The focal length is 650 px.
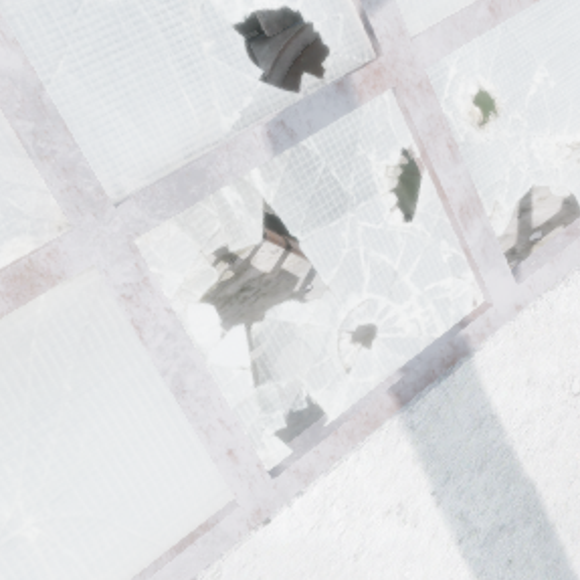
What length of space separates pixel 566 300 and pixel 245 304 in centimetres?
833

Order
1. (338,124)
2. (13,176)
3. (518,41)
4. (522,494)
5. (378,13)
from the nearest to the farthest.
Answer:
(378,13) → (522,494) → (338,124) → (518,41) → (13,176)

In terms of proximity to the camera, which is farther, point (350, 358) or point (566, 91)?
point (566, 91)

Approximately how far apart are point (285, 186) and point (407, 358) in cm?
677

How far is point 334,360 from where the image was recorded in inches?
331

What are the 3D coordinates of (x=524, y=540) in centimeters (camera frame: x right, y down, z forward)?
(105, 107, 318)

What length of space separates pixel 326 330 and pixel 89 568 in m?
4.09

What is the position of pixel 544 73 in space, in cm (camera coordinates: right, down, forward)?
(592, -502, 1410)

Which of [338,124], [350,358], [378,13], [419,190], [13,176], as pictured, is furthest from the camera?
[13,176]

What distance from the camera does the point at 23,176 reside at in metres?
18.6

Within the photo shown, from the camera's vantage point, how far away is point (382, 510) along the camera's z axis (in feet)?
9.28

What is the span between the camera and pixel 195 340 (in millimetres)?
10793

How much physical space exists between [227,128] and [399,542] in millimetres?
8421

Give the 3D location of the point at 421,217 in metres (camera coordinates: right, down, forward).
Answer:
(1.90, -1.10, 9.24)

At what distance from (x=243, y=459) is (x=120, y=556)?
537 centimetres

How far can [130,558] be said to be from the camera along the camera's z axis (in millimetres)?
7223

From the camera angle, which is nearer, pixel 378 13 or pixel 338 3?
pixel 378 13

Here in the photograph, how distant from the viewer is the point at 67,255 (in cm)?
214

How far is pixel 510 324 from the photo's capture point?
2.89 m

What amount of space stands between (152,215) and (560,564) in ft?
8.28

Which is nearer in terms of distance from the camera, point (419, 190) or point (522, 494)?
point (522, 494)

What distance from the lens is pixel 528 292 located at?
2.93 m

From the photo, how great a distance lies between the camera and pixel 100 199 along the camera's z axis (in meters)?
2.13
